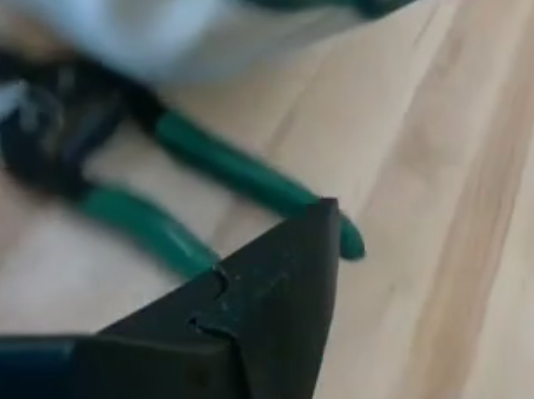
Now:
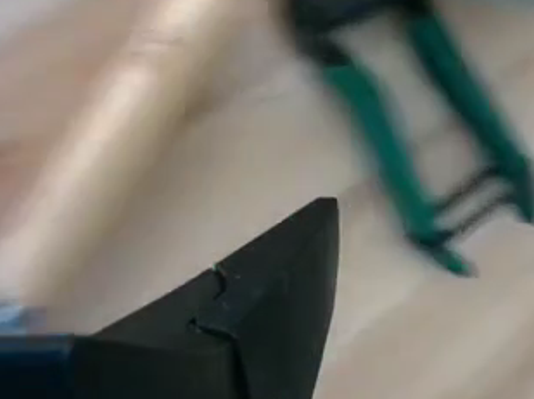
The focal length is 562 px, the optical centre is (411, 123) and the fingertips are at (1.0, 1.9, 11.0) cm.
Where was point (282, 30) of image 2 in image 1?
[15, 187]
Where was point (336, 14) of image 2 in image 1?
[71, 151]
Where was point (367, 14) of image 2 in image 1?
[104, 139]
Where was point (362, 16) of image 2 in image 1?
[100, 143]
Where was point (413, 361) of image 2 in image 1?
out of view
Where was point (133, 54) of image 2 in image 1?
out of view
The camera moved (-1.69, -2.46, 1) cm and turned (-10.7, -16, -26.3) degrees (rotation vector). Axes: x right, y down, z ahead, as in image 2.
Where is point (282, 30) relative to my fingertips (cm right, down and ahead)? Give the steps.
Same point in image 1: (15, 187)
Lens distortion: small
Corrected for the turn = (15, 187) rotated by (10.7, 16, 26.3) degrees = (239, -45)
Disparity in y = -45 - 30 = -75 px
Pixels from centre = -45 - 123 = -168 px
Depth = (focal length · move down - pixels from centre · move ahead) / disparity = (562 · (-2.46) - (-168) · 1) / (-75) = (-1382.52 - (-168)) / (-75) = -1214.52 / (-75) = 16.2 cm
Right of the camera = (x - centre x) · depth / focal length = (282 - 411) · 16.2 / 562 = -3.7 cm
Down from the camera = (y - centre y) · depth / focal length = (30 - 123) · 16.2 / 562 = -2.7 cm
Offset = (right, down, depth) - fingertips = (-3.7, -2.7, 16.2) - (1.0, 1.9, 11.0) = (-4.7, -4.6, 5.2) cm
Would closing now pinch that exact spot? no
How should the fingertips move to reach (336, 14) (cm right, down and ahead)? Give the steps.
Same point in image 1: (71, 151)
Lens distortion: small
Corrected for the turn = (71, 151) rotated by (10.7, 16, 26.3) degrees = (290, -57)
Disparity in y = -57 - 14 = -71 px
Pixels from centre = -57 - 123 = -180 px
Depth = (focal length · move down - pixels from centre · move ahead) / disparity = (562 · (-2.46) - (-180) · 1) / (-71) = (-1382.52 - (-180)) / (-71) = -1202.52 / (-71) = 16.9 cm
Right of the camera = (x - centre x) · depth / focal length = (336 - 411) · 16.9 / 562 = -2.3 cm
Down from the camera = (y - centre y) · depth / focal length = (14 - 123) · 16.9 / 562 = -3.3 cm
Offset = (right, down, depth) - fingertips = (-2.3, -3.3, 16.9) - (1.0, 1.9, 11.0) = (-3.3, -5.2, 5.9) cm
Would closing now pinch that exact spot? no
